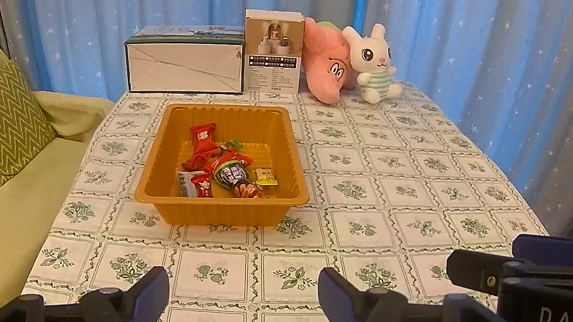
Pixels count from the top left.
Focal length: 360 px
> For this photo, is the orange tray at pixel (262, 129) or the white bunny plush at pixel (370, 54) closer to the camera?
The orange tray is closer to the camera.
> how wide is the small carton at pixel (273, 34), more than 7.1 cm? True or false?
true
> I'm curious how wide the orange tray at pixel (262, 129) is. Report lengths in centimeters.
roughly 21.1 cm
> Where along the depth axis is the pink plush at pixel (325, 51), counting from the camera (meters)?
Approximately 0.810 m.
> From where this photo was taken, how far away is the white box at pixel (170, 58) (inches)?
I'd estimate 30.8 in.
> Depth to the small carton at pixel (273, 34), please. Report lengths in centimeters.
The camera is 77.0 cm from the small carton at pixel (273, 34).
